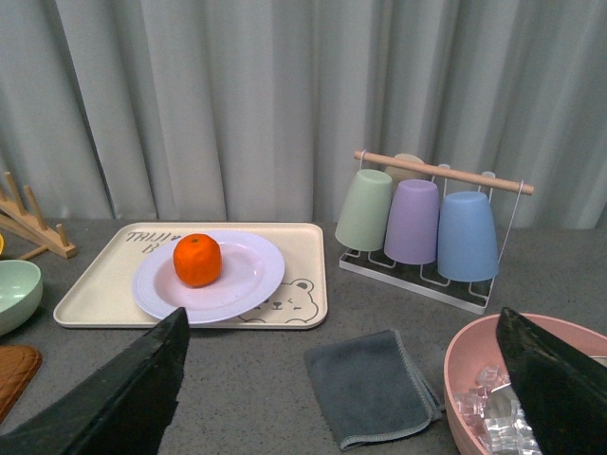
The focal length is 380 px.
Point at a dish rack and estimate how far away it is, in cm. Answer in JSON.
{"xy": [422, 280], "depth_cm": 59.0}
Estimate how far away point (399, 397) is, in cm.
40.8
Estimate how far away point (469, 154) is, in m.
0.70
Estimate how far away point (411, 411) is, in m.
0.39
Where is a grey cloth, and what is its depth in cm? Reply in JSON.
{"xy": [374, 395], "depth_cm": 41.0}
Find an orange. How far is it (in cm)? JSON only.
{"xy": [196, 253], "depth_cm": 54.9}
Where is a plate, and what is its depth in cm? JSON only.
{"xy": [251, 275], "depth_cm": 60.0}
